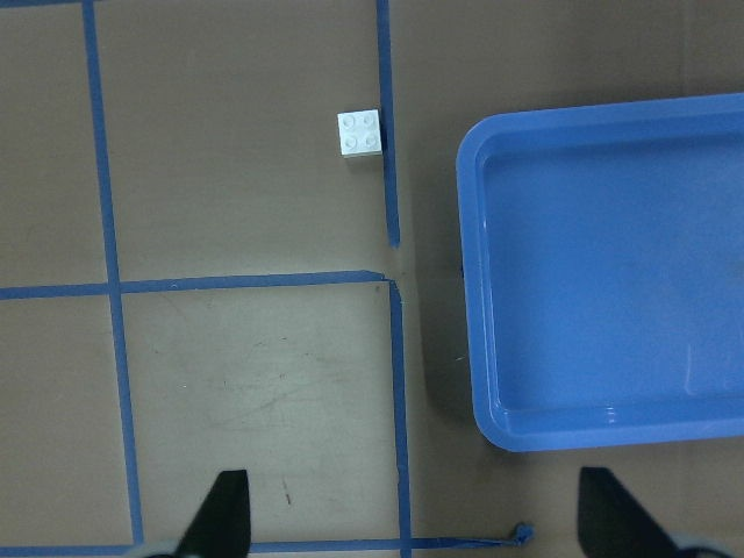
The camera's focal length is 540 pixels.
(1) left or right of the gripper, the shallow glossy blue plastic tray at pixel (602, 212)?
(1) right
(2) left
Solution: (1) right
(2) How far does the TCP still need to travel forward to reach the level of the shallow glossy blue plastic tray?
(1) 5 inches
(2) 11 inches
(3) 17 inches
(4) 7 inches
Solution: (2) 11 inches
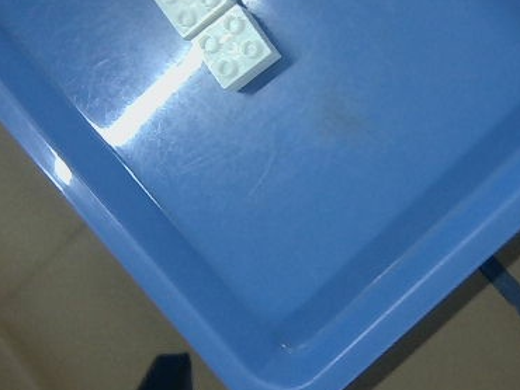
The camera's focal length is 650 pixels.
(3) left or right of the gripper, the blue tray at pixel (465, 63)?
(1) left
(2) right
Solution: (2) right
(4) How far does the TCP still need to travel forward to reach the level of the blue tray?
(1) 7 inches
(2) 4 inches
Solution: (1) 7 inches
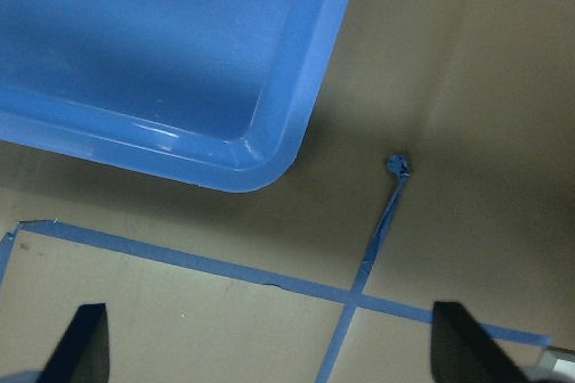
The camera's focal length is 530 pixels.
(5) left or right of the gripper, the shallow glossy blue plastic tray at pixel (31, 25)?
(1) right
(2) left
Solution: (2) left
(6) How far does the TCP still need to travel forward to reach the level of the shallow glossy blue plastic tray?
(1) 2 inches
(2) 6 inches
(3) 3 inches
Solution: (2) 6 inches
